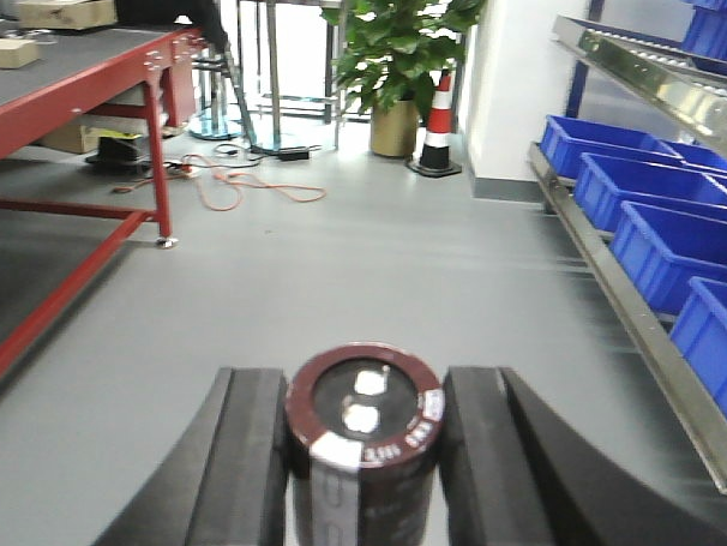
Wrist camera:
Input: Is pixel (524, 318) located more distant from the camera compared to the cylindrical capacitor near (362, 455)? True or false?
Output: True
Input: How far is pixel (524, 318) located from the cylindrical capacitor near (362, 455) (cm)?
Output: Looks like 214.0cm.
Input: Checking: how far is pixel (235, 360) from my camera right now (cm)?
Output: 182.4cm, roughly.
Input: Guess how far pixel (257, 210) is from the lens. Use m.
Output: Looks like 2.863m.
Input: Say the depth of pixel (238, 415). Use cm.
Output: 10.4cm from the camera.
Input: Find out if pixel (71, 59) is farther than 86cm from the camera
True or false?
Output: True
